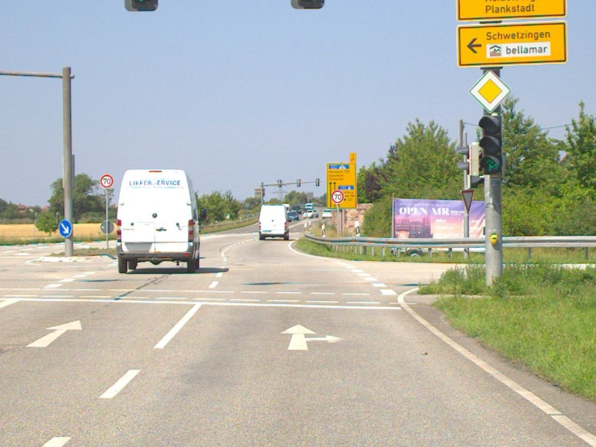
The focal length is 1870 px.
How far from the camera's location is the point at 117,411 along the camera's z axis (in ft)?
49.2

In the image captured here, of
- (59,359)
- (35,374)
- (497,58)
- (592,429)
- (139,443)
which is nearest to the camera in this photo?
(139,443)

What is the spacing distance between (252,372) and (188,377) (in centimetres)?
105

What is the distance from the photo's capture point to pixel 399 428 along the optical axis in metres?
13.9

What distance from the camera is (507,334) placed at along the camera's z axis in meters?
23.7

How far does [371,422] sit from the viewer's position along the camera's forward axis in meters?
14.3

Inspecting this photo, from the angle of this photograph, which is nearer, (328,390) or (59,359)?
(328,390)

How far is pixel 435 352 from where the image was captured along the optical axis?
21.7 m

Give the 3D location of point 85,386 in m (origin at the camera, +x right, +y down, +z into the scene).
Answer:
(-1.95, 1.49, 17.24)

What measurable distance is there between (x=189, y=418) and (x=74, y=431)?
1286 mm

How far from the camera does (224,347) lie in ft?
73.3

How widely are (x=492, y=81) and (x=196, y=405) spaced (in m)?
20.8

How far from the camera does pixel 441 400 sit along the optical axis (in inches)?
635

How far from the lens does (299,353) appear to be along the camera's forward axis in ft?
70.7

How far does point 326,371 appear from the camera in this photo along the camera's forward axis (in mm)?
19147

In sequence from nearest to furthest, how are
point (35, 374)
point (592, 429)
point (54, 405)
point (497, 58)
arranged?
point (592, 429), point (54, 405), point (35, 374), point (497, 58)

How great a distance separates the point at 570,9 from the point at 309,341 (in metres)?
14.0

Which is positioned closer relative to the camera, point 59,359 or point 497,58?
point 59,359

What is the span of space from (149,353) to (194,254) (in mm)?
25277

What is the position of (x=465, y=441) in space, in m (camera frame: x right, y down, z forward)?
(1.18, 1.52, 13.12)

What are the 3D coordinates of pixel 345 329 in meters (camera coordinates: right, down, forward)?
(0.66, 1.46, 25.97)

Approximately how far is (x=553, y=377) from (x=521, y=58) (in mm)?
18057
